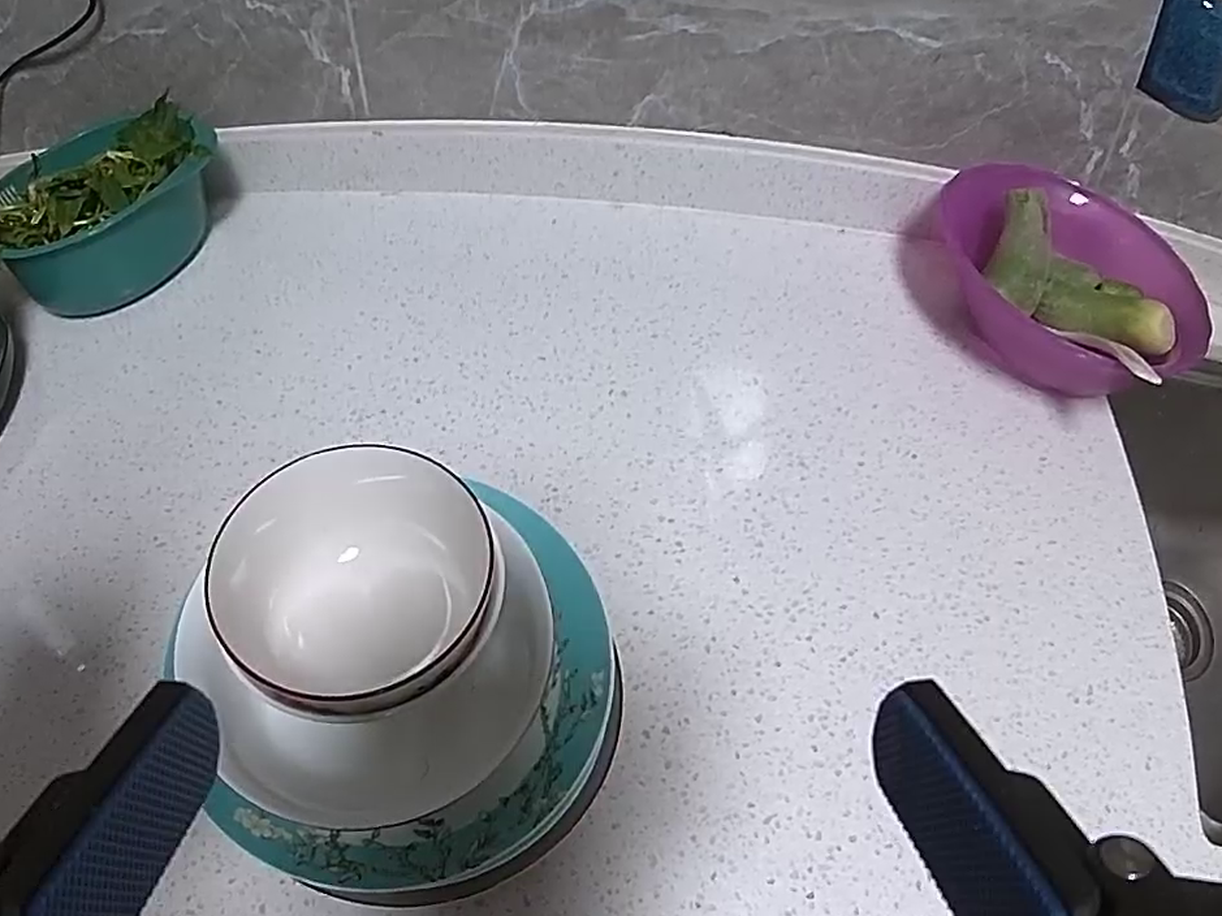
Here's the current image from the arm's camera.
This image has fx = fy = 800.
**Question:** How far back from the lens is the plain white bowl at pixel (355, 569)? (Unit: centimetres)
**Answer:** 33.2 cm.

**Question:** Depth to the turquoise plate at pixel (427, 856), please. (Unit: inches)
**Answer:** 11.3 in.

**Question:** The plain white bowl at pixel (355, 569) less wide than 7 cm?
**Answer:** Nope.

